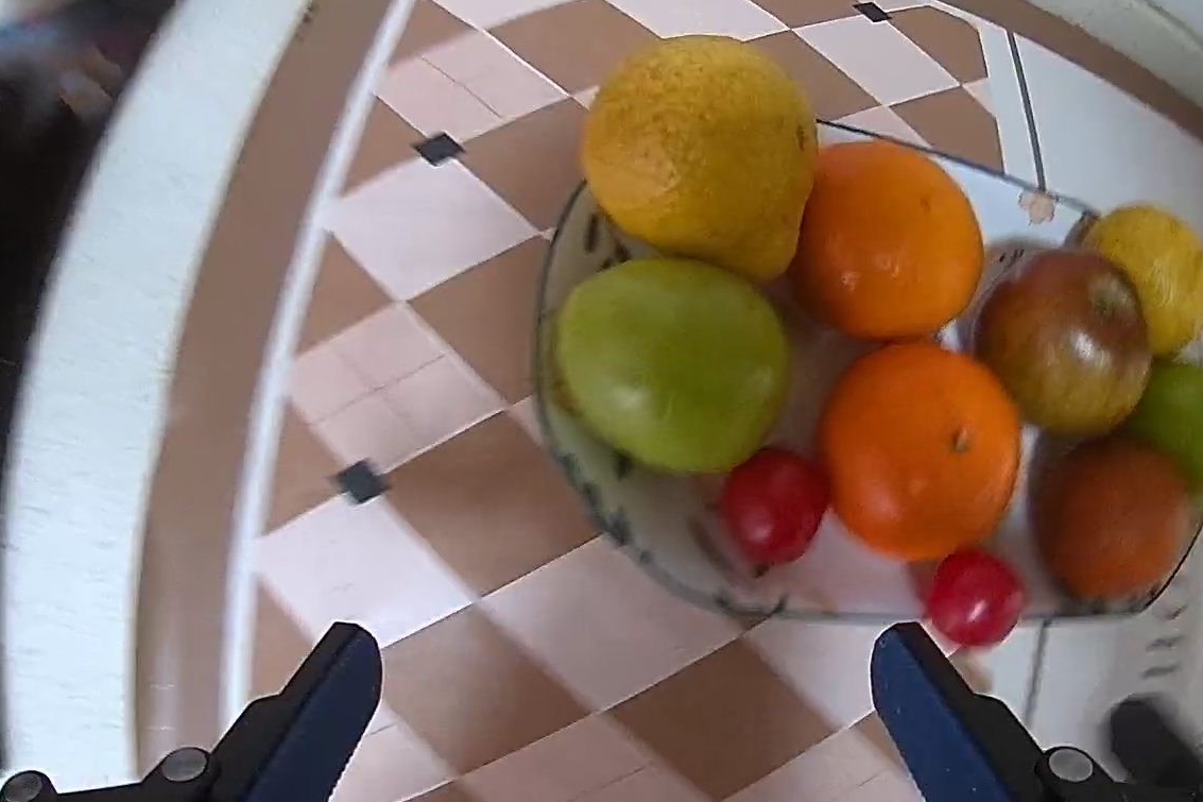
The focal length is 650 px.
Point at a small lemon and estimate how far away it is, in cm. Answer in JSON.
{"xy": [1155, 275], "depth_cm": 16.4}
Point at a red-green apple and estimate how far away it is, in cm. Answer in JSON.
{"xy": [1065, 344], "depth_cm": 16.0}
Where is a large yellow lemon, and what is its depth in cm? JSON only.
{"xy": [699, 153], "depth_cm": 13.7}
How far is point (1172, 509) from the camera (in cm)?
15.6
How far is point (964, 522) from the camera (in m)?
0.157
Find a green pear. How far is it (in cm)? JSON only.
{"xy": [672, 365], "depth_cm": 15.0}
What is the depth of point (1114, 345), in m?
0.156
